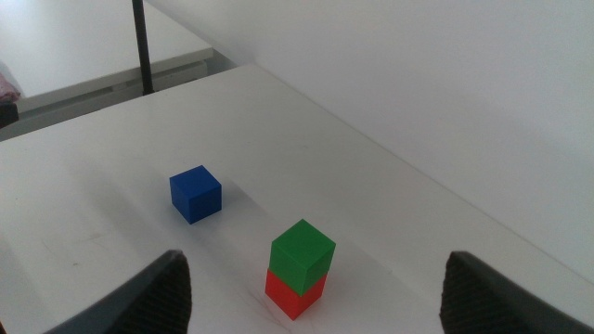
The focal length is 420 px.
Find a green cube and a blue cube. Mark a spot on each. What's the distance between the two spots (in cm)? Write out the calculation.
Green cube: at (302, 251), depth ≈ 44.3 cm
Blue cube: at (197, 196), depth ≈ 55.8 cm
Difference in the image plane ≈ 14.7 cm
Depth difference = 55.8 - 44.3 = 11.5 cm
Straight-line distance = √(difference in the image plane² + depth difference²) = √(14.7² + 11.5²) = 18.7 cm
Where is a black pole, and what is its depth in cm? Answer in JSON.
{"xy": [141, 36], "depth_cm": 77.5}
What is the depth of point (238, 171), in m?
0.675
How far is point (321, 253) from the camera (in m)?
0.444
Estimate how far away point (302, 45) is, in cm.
81.0
